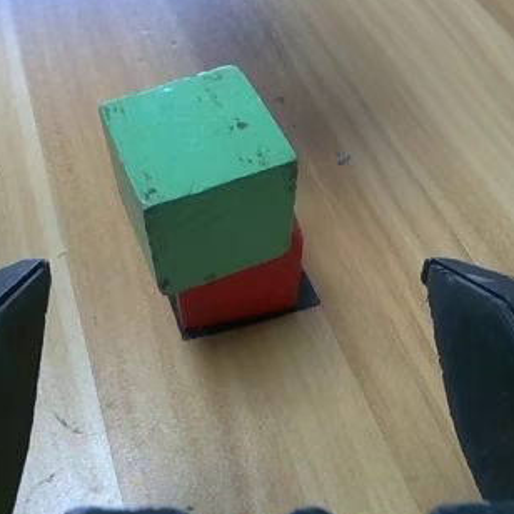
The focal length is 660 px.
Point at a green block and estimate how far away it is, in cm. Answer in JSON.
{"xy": [201, 157], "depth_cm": 16.5}
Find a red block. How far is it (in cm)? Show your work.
Pixel: (261, 291)
Edges: (189, 330), (300, 261)
Apparent size = √((300 - 189)² + (330 - 261)²) = 131 px
Physical size ≈ 4.5 cm
Distance = focal length × physical size / apparent size = 660 × 4.5 / 131 = 22.7 cm
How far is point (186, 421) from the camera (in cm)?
20.4
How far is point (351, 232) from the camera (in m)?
0.243
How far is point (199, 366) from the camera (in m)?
0.215
